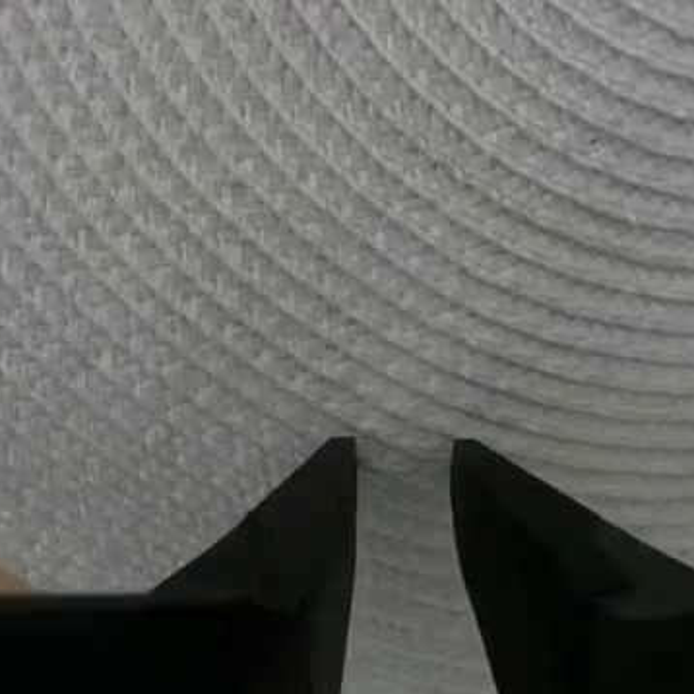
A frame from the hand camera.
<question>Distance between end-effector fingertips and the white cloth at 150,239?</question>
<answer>0.06m</answer>
